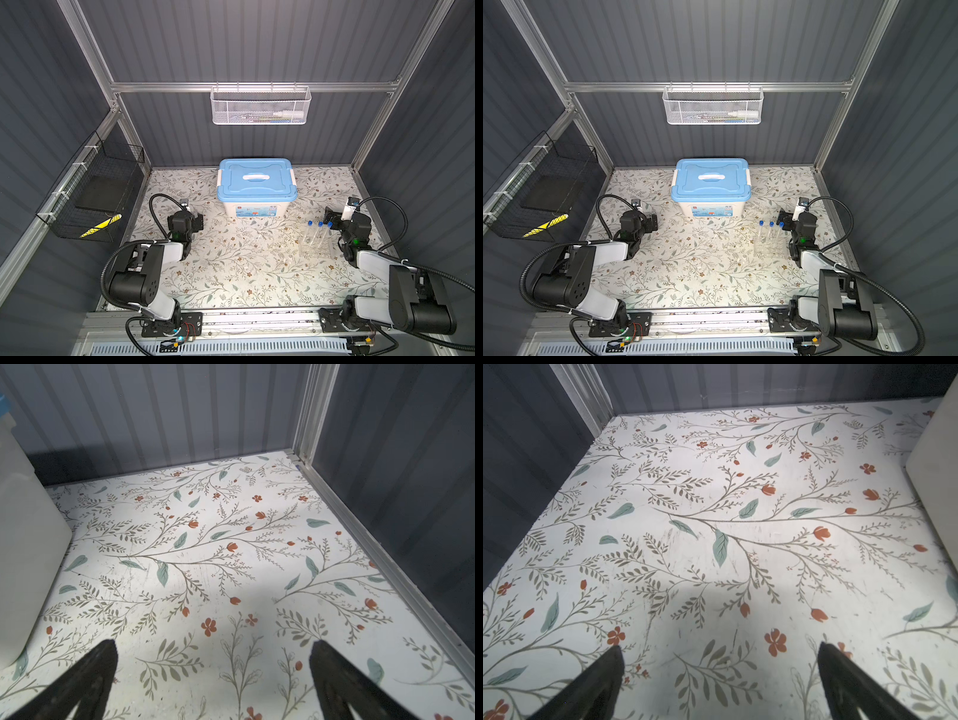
> In this picture, how far from the camera is point (384,595)?
About 24.0 cm.
> For my depth test, please say which of point (87,419) and point (49,617) is the farther object.
Point (87,419).
> What is the direct line distance between point (421,409) and point (221,546)?
About 28.1 cm.
> Which is nearer in depth, point (421,409) or point (73,423)?
Point (421,409).
> How far does point (67,519) lie from the point of view of this shot?
About 30.9 cm.
> What's the spatial distance between point (67,519) and point (73,423)?
About 17.9 cm.
> Please determine how far apart point (384,595) and point (87,419) are.
About 53.1 cm.
> distance camera point (221,546)
About 27.9 cm.
